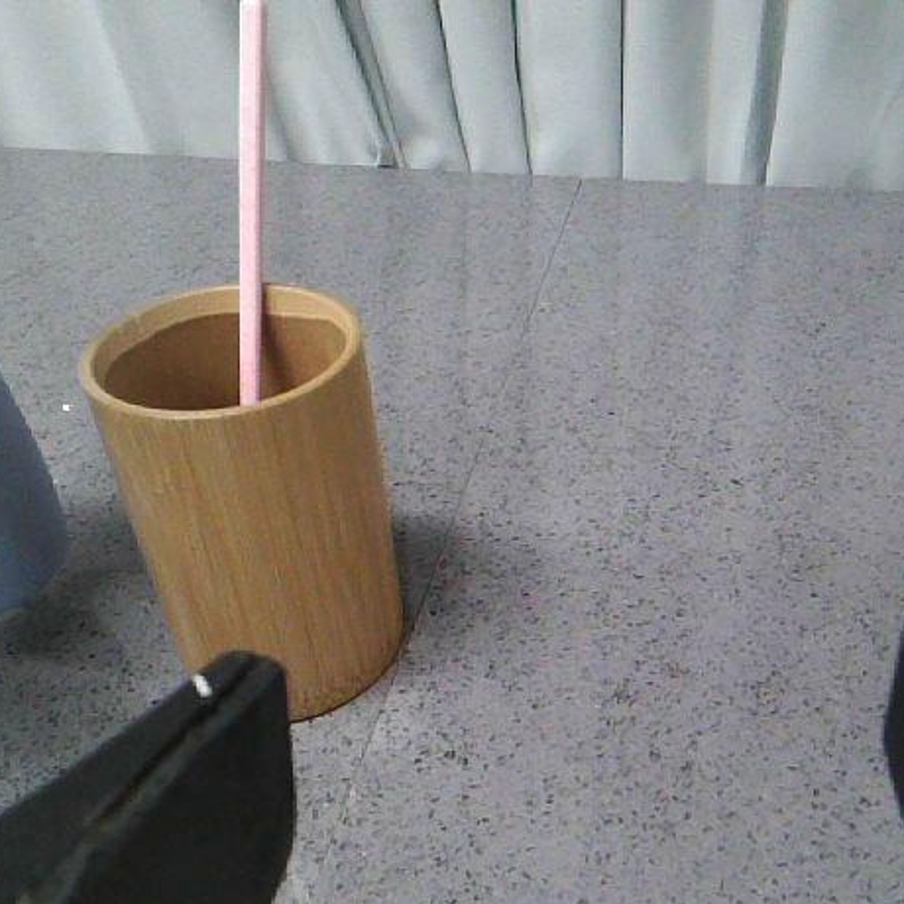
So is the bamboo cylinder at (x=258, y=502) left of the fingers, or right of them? left
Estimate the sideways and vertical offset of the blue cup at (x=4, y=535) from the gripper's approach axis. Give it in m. 0.191 m left, 0.071 m down
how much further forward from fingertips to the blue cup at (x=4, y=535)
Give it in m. about 0.196 m
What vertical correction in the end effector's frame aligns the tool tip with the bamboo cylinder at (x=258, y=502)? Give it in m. 0.043 m down
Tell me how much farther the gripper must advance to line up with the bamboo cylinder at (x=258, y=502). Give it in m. about 0.161 m
